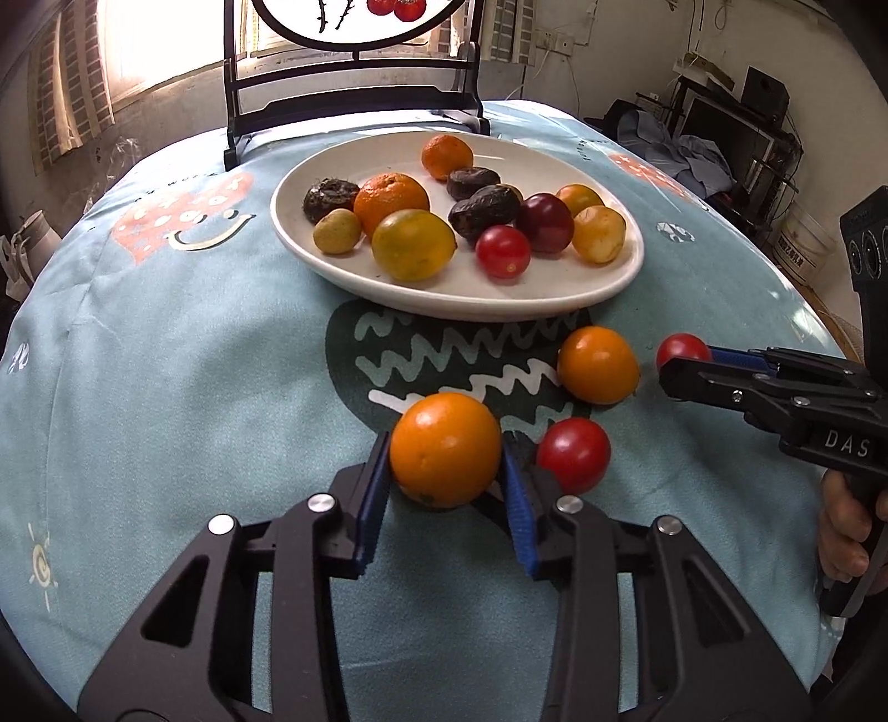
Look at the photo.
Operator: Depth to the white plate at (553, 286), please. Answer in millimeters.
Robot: about 190 millimeters
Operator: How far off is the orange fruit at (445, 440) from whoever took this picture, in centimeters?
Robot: about 9.8 centimeters
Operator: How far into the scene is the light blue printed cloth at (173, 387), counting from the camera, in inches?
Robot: about 4.9 inches
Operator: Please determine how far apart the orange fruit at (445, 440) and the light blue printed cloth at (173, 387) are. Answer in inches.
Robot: about 5.2 inches
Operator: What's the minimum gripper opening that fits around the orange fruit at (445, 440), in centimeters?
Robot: about 3.5 centimeters
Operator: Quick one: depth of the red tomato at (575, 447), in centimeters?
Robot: about 11.1 centimeters
